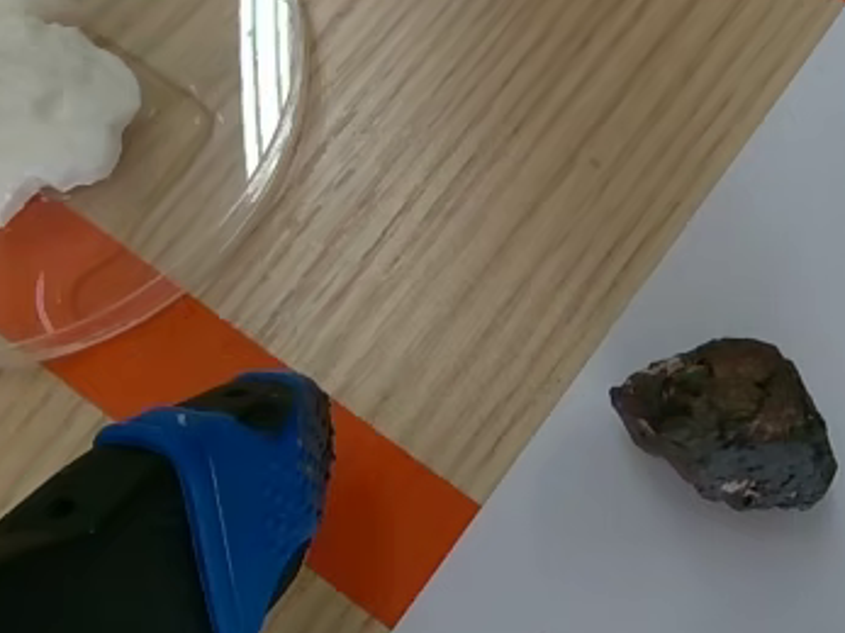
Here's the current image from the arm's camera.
- width of the dark mineral located at <729, 410> in scene: 2 centimetres.
- the dark mineral located at <729, 410> distance from lens: 11 centimetres.
